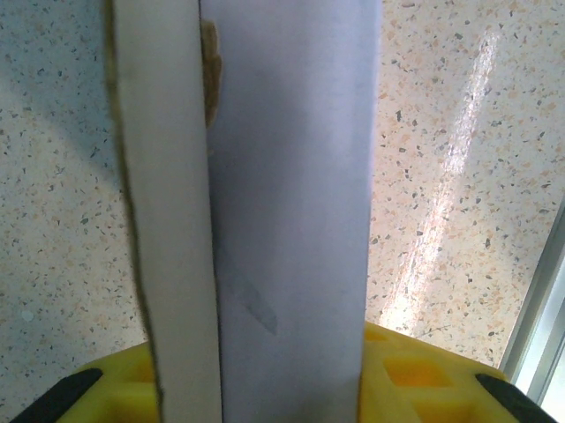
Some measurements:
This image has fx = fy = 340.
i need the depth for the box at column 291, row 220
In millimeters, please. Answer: The box at column 291, row 220 appears at a camera distance of 58 mm.
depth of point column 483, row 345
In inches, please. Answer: The camera is separated from point column 483, row 345 by 7.8 in.
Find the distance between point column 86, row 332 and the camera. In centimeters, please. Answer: Point column 86, row 332 lies at roughly 20.8 cm from the camera.
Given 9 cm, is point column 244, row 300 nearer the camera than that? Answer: yes
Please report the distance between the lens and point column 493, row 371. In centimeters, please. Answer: Seen from the camera, point column 493, row 371 lies at a depth of 6.4 cm.
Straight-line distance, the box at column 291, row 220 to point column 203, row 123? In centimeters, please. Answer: Straight-line distance, the box at column 291, row 220 to point column 203, row 123: 2.1 cm.
